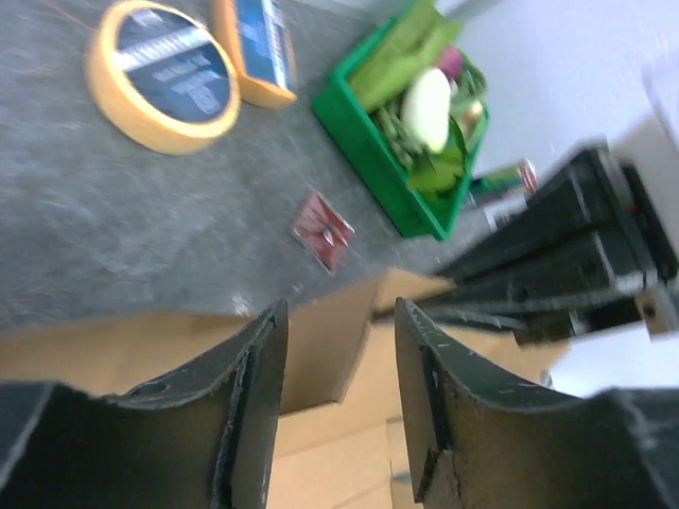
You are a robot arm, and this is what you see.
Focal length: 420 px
So that the arms' paths don't cross, which object should the right-hand arm in the image handle, the tape roll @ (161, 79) or the red packet @ (319, 227)? Answer in JSON.
Answer: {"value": "the red packet"}
Sweeping your gaze from the left side of the picture, which of the red packet @ (319, 227) or the tape roll would you notice later? Answer in JSON.
Answer: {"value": "the red packet"}
Would the red packet @ (319, 227) lead if the tape roll and the red packet @ (319, 227) got reeled in toward the camera together? Answer in JSON.
Answer: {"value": "no"}
If the tape roll and the red packet @ (319, 227) were towed in a line straight toward the camera, would the red packet @ (319, 227) be in front? Answer in JSON.
Answer: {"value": "no"}
